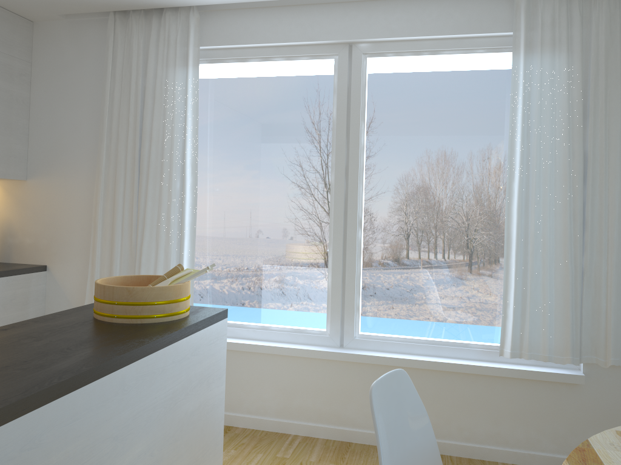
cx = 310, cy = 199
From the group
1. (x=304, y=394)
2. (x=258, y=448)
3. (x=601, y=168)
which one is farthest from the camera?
(x=304, y=394)

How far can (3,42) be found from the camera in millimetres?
3637

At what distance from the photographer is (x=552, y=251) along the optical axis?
9.60ft

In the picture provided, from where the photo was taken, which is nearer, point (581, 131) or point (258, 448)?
point (581, 131)

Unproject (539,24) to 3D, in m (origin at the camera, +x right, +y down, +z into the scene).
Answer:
(1.28, -0.98, 3.00)

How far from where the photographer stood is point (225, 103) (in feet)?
11.9

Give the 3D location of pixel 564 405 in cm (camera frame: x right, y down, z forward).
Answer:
(141, 115, 298)

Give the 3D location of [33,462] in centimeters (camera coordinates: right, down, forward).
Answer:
(-65, 61, 125)

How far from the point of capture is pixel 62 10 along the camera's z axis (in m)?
3.64

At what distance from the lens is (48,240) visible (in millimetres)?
3806

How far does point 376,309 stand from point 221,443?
1332 mm

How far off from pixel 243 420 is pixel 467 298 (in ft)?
5.26

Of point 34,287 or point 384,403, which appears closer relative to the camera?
point 384,403

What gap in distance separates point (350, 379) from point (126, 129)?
219 cm

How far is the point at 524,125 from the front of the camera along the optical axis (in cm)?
301

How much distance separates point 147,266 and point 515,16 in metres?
2.72

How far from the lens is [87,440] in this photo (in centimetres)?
144

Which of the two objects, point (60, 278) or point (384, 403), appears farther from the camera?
point (60, 278)

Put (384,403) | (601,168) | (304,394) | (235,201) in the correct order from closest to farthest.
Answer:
(384,403), (601,168), (304,394), (235,201)

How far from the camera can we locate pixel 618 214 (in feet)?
9.39

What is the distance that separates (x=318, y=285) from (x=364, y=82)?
1324 millimetres

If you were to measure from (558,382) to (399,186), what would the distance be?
1.42m

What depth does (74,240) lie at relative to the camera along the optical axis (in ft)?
12.3
